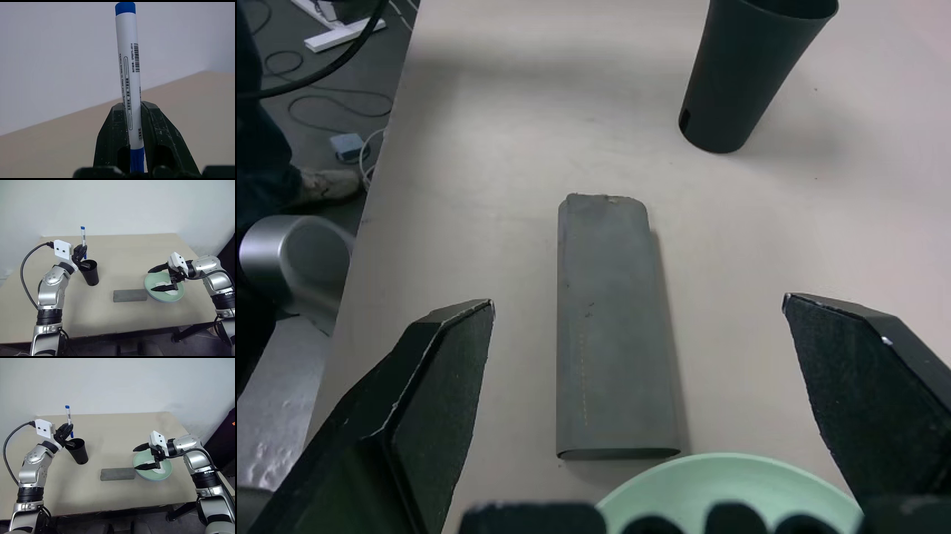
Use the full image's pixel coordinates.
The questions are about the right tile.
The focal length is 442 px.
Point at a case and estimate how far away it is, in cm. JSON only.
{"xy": [612, 323], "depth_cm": 22.1}
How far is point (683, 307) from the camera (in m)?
0.244
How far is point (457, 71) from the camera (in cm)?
33.0
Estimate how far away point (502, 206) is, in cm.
26.5
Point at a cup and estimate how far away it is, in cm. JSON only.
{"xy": [743, 69], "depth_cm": 28.0}
